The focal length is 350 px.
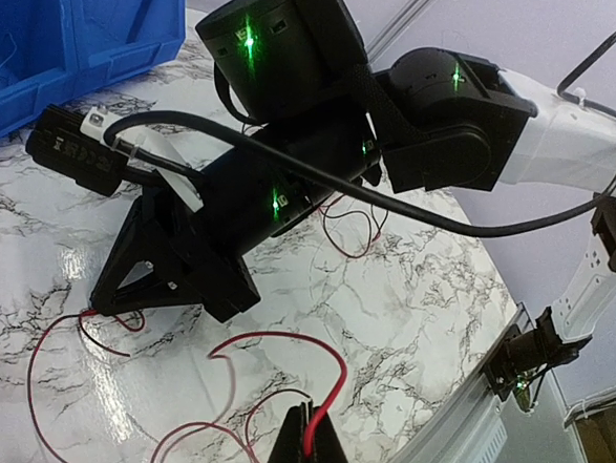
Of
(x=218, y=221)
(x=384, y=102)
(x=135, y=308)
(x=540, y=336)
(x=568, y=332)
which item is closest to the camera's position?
(x=384, y=102)

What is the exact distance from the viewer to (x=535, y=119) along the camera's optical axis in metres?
0.15

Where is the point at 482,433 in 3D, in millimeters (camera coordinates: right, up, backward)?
(228, -262, -373)

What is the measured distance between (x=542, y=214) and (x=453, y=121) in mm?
637

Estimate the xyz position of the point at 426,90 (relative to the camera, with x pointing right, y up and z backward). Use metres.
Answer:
(0.058, 0.069, -0.159)

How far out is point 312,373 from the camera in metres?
0.28

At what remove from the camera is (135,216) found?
0.628ft

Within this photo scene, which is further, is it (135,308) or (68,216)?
(68,216)

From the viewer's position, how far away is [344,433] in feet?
0.88

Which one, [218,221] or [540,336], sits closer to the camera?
[218,221]

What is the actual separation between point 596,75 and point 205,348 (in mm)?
817

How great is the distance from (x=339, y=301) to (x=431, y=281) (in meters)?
0.19

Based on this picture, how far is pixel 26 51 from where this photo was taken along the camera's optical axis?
221 millimetres

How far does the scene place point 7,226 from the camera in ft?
0.63

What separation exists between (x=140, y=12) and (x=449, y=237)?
57.9 cm

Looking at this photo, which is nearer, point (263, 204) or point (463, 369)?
point (263, 204)

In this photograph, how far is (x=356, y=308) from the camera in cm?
35.8

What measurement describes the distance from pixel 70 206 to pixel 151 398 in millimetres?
156

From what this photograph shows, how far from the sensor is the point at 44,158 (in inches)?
5.17

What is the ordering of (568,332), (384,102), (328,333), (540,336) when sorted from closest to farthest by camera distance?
(384,102) < (328,333) < (568,332) < (540,336)

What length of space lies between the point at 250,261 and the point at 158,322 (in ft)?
0.34

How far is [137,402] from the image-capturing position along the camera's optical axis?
0.19m

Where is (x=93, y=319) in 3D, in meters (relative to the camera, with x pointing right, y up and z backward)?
(-0.144, -0.059, -0.203)
